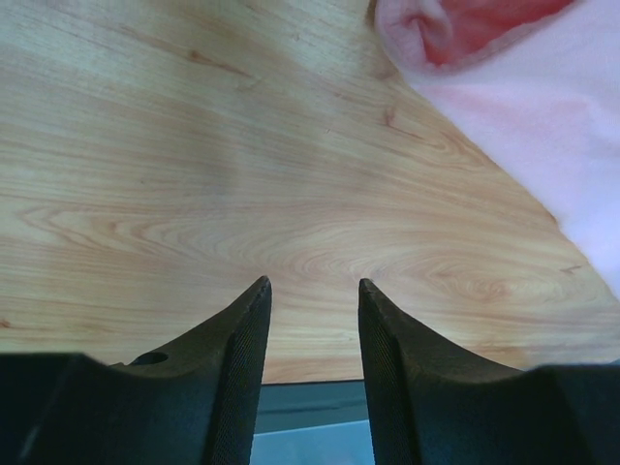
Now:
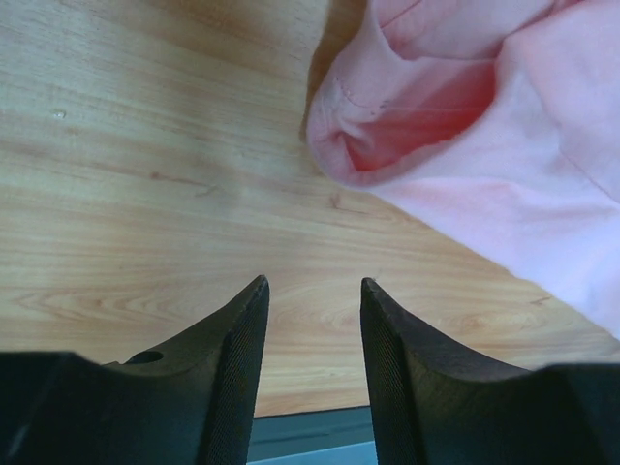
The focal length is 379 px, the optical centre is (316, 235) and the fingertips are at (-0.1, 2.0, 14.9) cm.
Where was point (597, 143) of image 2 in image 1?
out of view
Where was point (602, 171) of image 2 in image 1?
out of view
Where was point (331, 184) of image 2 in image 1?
[389, 91]
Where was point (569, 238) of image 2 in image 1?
out of view
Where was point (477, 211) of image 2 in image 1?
[546, 137]
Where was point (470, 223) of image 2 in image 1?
[536, 152]
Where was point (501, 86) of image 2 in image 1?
out of view
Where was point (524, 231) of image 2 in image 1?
[591, 167]
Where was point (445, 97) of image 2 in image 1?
out of view
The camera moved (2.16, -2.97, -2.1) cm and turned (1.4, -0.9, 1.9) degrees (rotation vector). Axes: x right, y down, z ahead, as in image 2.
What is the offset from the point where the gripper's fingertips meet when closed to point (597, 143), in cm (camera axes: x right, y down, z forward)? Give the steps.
Match in image 1: out of view, so can't triangulate
Depth by eye ≈ 18.6 cm
Right of the camera ≈ 14.0 cm
Down from the camera ≈ -4.6 cm
From the fingertips = (right, down, depth) − fingertips = (14.0, -4.6, 18.6) − (-0.1, 2.0, 14.9) = (14.1, -6.6, 3.7) cm
Between the fingers? no
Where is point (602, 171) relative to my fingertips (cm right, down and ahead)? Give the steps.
Match in image 1: out of view, so can't triangulate
Depth by eye ≈ 19.6 cm
Right of the camera ≈ 15.0 cm
Down from the camera ≈ -3.3 cm
From the fingertips = (right, down, depth) − fingertips = (15.0, -3.3, 19.6) − (-0.1, 2.0, 14.9) = (15.1, -5.3, 4.7) cm
Between the fingers? no
